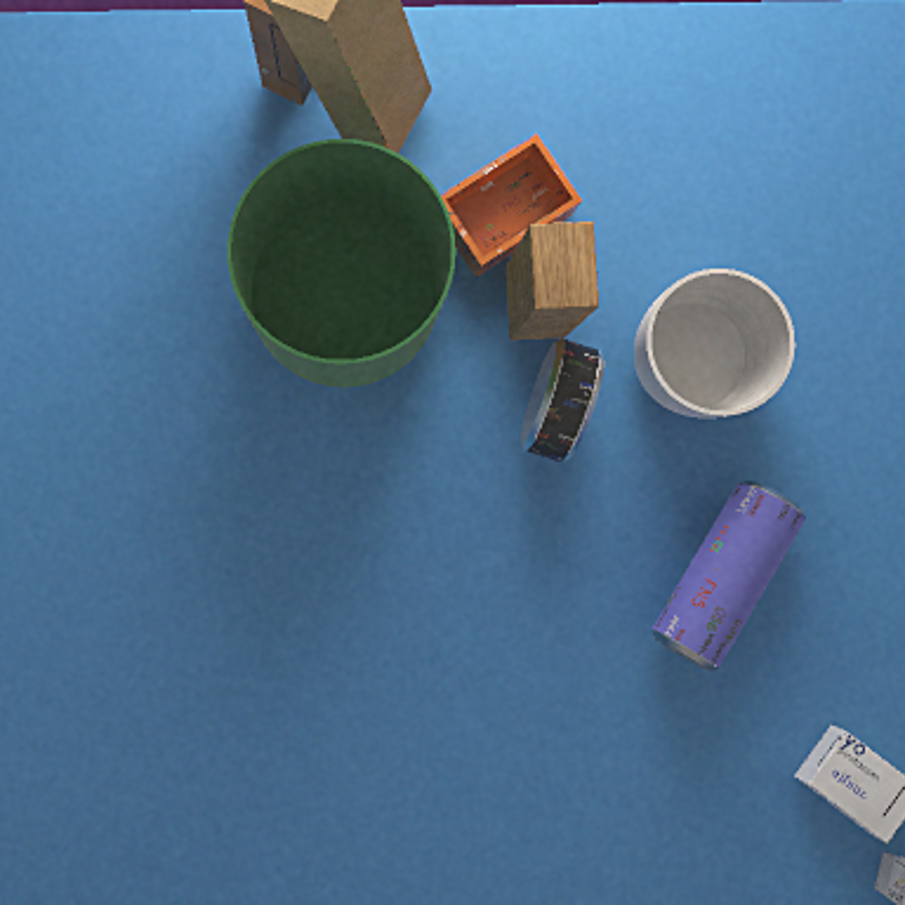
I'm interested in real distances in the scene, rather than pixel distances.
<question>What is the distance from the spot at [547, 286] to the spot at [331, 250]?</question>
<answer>0.193 m.</answer>
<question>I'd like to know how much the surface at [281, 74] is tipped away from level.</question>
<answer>90 deg.</answer>
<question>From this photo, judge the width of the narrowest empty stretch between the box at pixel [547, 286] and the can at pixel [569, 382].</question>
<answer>0.008 m.</answer>
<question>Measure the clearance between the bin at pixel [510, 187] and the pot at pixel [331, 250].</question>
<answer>0.018 m.</answer>
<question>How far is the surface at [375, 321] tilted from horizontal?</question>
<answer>0 deg.</answer>
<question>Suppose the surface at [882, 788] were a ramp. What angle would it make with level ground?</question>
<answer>0 deg.</answer>
